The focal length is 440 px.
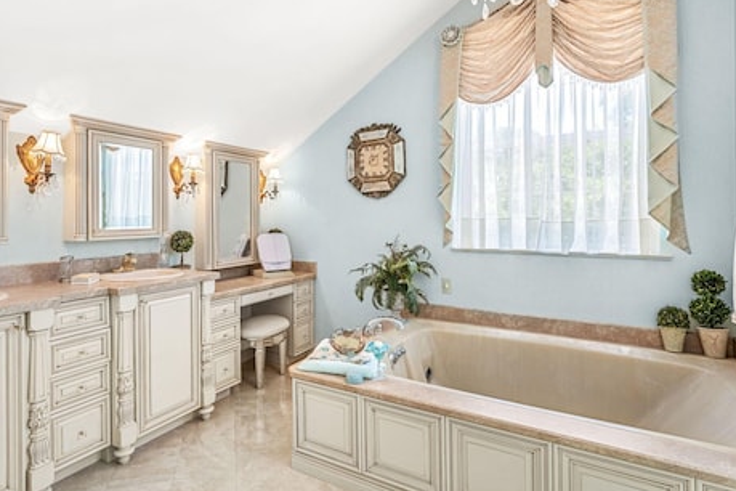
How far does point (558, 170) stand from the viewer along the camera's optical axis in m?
3.05

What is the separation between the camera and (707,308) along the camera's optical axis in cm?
268

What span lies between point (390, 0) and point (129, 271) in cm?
253

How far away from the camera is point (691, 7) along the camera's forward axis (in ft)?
9.01

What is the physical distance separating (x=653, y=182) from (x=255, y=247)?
2949 mm

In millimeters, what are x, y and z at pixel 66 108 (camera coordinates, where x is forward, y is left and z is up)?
(2358, 1744, 792)

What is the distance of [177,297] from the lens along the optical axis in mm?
2658

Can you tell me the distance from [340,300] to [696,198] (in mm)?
2554

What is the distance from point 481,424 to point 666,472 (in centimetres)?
60

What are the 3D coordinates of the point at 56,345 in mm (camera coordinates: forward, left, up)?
(2019, 1519, -488)

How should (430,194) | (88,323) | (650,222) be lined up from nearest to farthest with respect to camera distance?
(88,323) → (650,222) → (430,194)

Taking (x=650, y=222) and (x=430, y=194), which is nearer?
(x=650, y=222)

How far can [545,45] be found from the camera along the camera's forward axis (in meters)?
2.98

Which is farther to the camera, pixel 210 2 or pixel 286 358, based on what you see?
pixel 286 358

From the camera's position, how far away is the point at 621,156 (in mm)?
2893

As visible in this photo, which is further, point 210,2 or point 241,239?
point 241,239

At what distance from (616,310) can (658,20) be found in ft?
5.69

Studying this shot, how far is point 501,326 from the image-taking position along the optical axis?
330 centimetres

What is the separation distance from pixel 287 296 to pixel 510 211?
76.1 inches

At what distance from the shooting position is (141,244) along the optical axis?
9.92 feet

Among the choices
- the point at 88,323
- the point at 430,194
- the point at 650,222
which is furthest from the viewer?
the point at 430,194

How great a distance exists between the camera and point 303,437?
2.38 meters

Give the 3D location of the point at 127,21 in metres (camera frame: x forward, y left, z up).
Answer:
(2.07, 1.21, 1.12)
